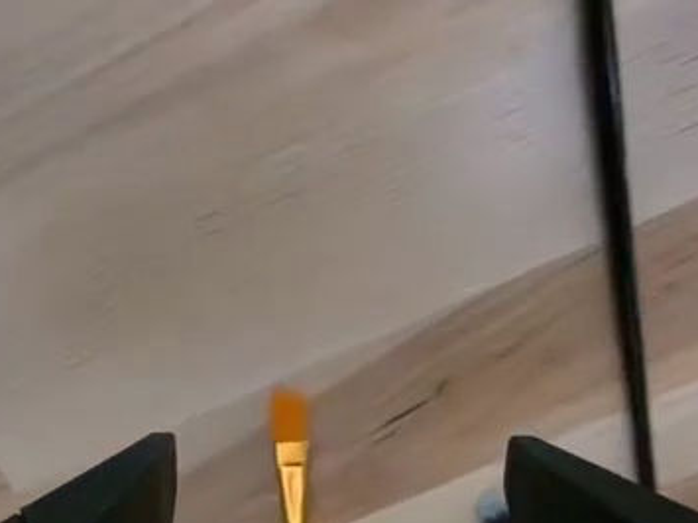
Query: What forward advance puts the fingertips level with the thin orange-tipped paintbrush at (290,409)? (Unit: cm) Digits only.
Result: 4.5
